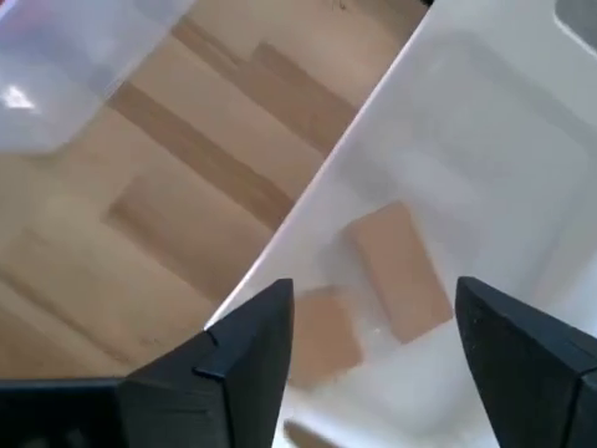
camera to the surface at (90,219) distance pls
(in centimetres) Around 19.6 cm.
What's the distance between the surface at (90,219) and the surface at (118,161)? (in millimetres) Around 30 mm.
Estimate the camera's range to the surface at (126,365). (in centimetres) Around 19.6 cm.
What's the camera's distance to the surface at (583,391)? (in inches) Around 2.1 in.
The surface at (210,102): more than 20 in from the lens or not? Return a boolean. False
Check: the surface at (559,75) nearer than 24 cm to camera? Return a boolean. True
